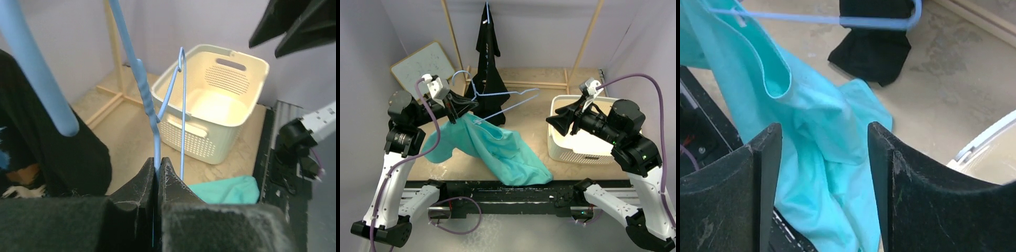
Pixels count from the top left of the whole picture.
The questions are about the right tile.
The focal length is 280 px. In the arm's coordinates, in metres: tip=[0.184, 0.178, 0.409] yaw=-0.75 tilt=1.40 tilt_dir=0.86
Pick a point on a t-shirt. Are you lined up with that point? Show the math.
T-shirt: pixel (807, 128)
Spot straight below the gripper: (876, 213)
Error right in the image ~ -0.106 m
Error up in the image ~ 0.137 m
Image right, in the arm's axes = (cos(yaw), sin(yaw)) = (cos(-0.75), sin(-0.75)) = (0.732, -0.682)
Image up, in the arm's axes = (-sin(yaw), cos(yaw)) = (0.682, 0.732)
Move = error right * image right + error up * image up = -0.106 * (0.732, -0.682) + 0.137 * (0.682, 0.732) = (0.016, 0.173) m
New position = tip + move = (0.184, 0.178) + (0.016, 0.173) = (0.200, 0.351) m
Distance to move = sqrt(0.016**2 + 0.173**2) = 0.174 m
Lined up (within 0.02 m)? 0.174 >= 0.02, so no
